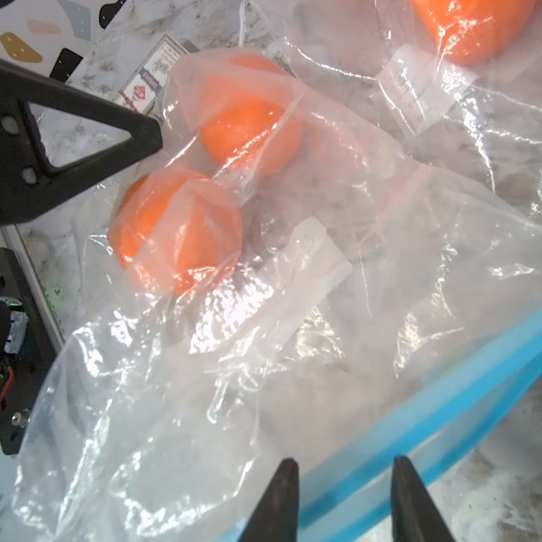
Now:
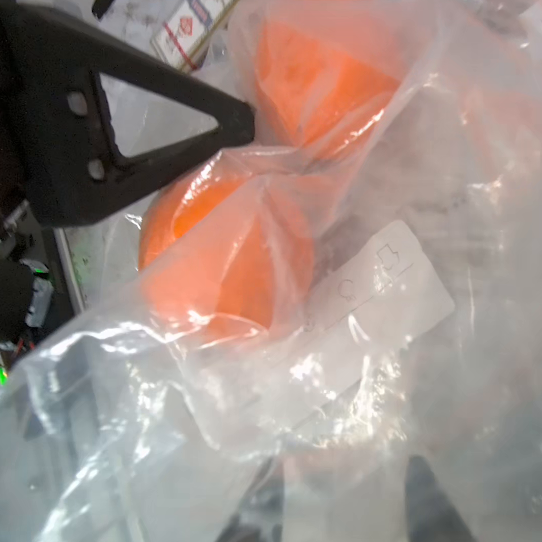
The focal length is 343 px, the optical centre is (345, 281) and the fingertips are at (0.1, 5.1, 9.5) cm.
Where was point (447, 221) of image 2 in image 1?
[344, 214]
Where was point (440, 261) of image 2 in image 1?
[341, 241]
